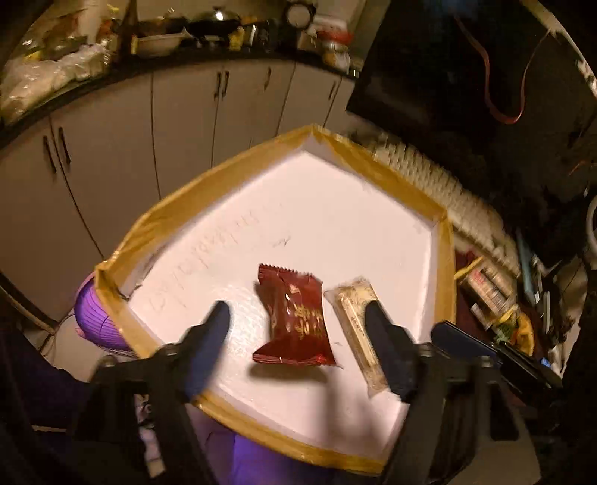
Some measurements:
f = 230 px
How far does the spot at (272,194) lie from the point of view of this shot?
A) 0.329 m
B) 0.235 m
B) 0.235 m
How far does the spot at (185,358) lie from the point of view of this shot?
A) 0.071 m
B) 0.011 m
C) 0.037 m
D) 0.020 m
A) 0.071 m
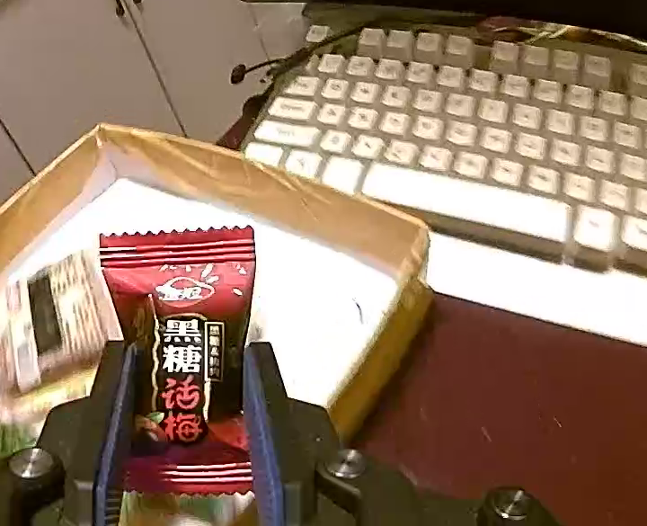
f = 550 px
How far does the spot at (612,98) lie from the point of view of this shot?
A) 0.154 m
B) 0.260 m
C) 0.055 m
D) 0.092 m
B) 0.260 m
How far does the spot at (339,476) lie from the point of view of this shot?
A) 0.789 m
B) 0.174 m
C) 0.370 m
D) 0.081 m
D) 0.081 m
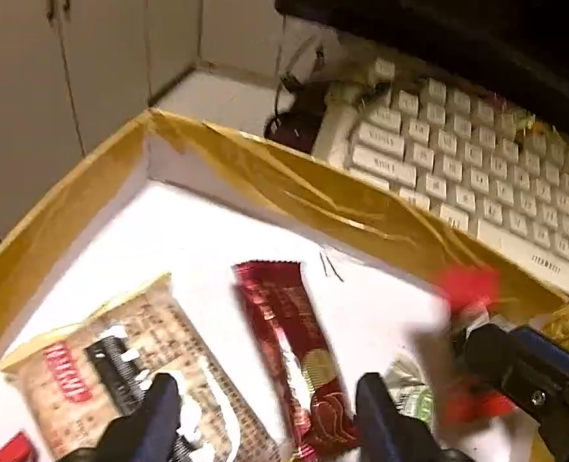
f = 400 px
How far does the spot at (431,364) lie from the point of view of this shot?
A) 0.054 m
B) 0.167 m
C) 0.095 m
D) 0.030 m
B) 0.167 m
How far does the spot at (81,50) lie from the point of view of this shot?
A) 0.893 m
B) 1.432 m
A) 0.893 m
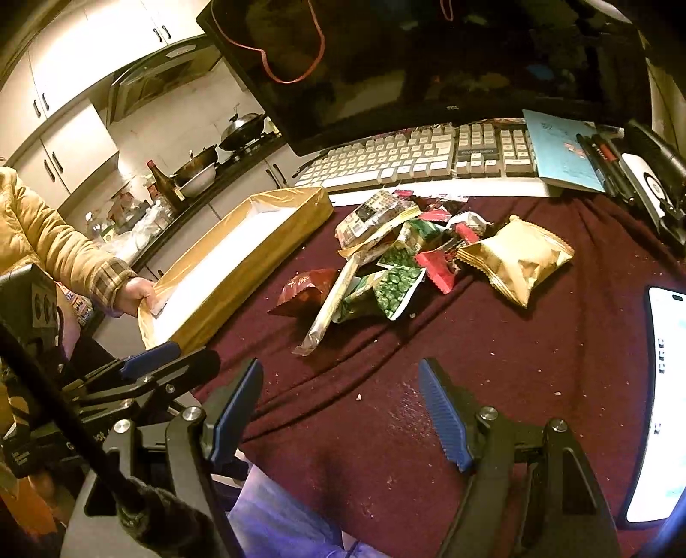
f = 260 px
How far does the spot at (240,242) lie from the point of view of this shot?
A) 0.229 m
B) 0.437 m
B) 0.437 m
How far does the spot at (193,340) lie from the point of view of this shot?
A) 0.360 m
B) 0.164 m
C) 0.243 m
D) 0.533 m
C) 0.243 m
